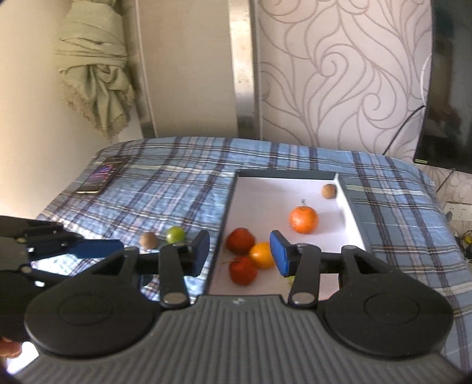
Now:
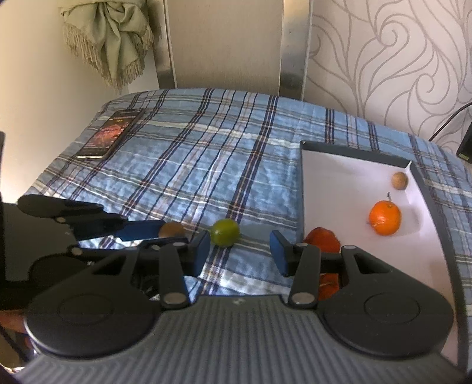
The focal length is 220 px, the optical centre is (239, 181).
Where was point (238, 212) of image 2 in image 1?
[188, 224]
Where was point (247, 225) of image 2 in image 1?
[193, 232]
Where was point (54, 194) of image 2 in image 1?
[59, 219]
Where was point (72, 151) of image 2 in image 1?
[73, 188]
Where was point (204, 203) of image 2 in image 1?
[166, 219]
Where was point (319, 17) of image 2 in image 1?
[265, 63]
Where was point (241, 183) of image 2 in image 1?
[193, 205]
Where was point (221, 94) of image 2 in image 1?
[187, 141]
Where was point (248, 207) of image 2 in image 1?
[196, 220]
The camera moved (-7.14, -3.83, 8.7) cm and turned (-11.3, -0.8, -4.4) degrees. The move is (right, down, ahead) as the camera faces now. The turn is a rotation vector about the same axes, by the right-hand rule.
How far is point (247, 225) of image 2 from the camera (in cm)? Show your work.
In image 1: (193, 232)
Lens distortion: small
With the camera's turn undone = (193, 232) rotated by (11.3, 0.8, 4.4) degrees = (195, 184)
Parallax in x = 195 - 247 = -52 px
Pixels from centre = 195 - 239 = -44 px
Depth = (focal length * move right - pixels from centre * move ahead) / parallax = (220 * (-7.14) - (-44) * 8.7) / (-52) = (-1570.8 - (-382.8)) / (-52) = -1188 / (-52) = 22.8 cm
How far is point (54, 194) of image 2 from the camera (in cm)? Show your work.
In image 1: (59, 219)
Lens distortion: too large to triangulate
Estimated depth ~ 25.1 cm
